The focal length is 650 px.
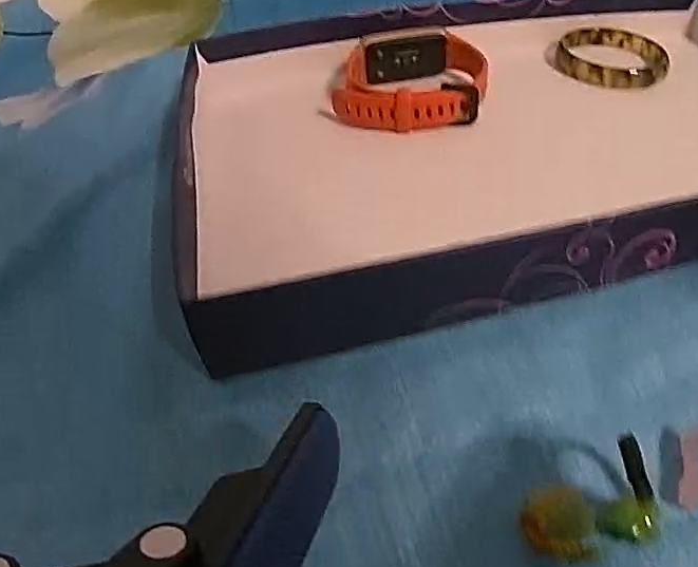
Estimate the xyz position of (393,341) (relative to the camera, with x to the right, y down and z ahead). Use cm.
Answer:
(1.3, 1.7, 19.0)

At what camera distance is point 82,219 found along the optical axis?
0.248 m

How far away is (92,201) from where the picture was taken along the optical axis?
257mm

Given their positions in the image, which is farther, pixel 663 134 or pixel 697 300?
pixel 663 134

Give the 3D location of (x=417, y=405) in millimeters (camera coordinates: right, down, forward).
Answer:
(18, 33, 173)

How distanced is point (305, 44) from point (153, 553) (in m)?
0.276

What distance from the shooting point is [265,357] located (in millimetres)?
183

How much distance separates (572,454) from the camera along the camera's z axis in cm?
15.5

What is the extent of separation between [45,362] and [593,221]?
177mm

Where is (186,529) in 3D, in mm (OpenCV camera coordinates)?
(-25, 35, 87)

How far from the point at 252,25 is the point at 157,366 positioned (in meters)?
0.275

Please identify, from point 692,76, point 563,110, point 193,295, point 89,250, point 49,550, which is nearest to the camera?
point 49,550

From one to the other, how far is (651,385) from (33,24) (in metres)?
0.409

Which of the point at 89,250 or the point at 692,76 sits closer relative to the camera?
the point at 89,250

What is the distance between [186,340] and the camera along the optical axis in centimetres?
19.8

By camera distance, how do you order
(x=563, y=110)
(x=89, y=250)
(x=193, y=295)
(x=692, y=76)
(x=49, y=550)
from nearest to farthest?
(x=49, y=550) → (x=193, y=295) → (x=89, y=250) → (x=563, y=110) → (x=692, y=76)

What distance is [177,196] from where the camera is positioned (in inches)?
8.07

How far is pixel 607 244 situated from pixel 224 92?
20.3cm

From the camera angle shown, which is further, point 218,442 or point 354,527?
point 218,442

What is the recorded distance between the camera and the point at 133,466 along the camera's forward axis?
6.59 inches

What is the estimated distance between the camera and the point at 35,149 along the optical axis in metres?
0.296

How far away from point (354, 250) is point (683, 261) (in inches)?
4.40

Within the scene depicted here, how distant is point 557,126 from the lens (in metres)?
0.267
